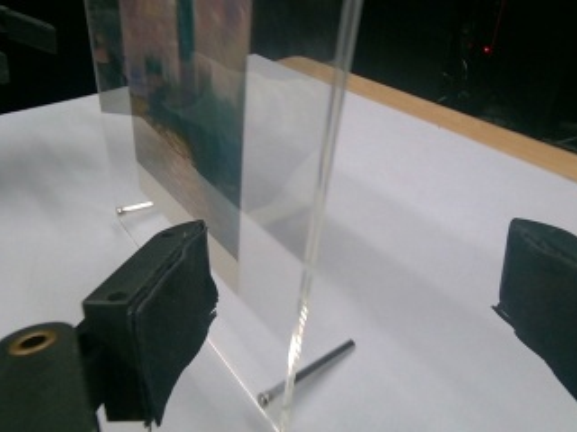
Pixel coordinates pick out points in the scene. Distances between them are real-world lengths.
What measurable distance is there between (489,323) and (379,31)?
5.511ft

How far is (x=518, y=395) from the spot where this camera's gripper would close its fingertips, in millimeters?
182

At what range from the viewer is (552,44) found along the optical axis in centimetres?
148.7

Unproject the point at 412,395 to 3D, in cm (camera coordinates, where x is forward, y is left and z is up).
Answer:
(21.9, -7.1, -10.3)

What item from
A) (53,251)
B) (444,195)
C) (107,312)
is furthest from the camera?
(444,195)

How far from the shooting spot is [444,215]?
0.343 metres

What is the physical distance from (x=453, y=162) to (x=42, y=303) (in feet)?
1.279

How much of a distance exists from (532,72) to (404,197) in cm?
164.5

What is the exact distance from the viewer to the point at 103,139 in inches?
18.68

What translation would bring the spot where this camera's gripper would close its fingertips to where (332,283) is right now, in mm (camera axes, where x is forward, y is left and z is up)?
(176, -15, -43)

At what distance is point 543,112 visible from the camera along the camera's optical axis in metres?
1.591

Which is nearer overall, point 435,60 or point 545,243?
point 545,243

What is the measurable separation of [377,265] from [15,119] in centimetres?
49.9

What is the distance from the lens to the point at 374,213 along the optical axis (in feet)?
1.144

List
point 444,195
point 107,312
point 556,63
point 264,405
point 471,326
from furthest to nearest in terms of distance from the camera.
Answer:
1. point 556,63
2. point 444,195
3. point 471,326
4. point 264,405
5. point 107,312

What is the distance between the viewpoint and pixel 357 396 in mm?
221

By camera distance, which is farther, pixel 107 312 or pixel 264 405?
pixel 264 405

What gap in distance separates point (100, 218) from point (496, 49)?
1950 mm

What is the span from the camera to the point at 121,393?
0.221 ft

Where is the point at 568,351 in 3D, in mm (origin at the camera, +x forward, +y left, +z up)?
(68, -52, -25)

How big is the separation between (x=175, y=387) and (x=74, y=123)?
0.407 meters

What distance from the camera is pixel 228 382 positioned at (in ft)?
0.763

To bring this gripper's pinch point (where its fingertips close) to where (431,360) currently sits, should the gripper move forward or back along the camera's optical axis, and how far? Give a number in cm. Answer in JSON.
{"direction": "forward", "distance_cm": 12.4}

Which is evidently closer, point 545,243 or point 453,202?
point 545,243

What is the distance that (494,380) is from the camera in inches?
8.75

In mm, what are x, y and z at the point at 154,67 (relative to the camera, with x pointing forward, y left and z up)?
(209, 69, 77)

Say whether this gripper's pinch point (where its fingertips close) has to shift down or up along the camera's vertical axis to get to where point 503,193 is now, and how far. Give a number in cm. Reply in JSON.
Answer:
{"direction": "up", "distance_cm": 2.9}
